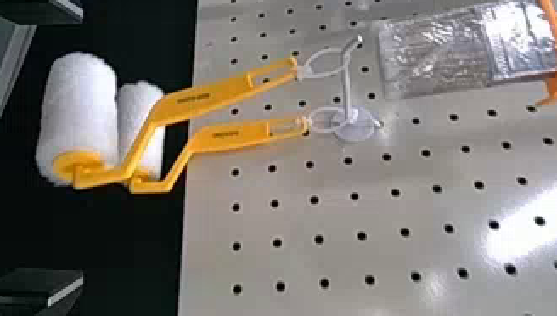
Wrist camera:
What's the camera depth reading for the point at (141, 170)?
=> 27.4 cm
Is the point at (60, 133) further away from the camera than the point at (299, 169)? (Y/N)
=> N
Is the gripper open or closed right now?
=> Open
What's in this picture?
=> Two white paint rollers with yellow handles hang by zip ties from a hook on a light pegboard, with a clear-wrapped item beside them and gripper fingers at the left edge.
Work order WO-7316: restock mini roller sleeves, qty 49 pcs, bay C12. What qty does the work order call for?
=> 49 pcs
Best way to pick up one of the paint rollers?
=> Grip the handle, not the fluffy sleeve
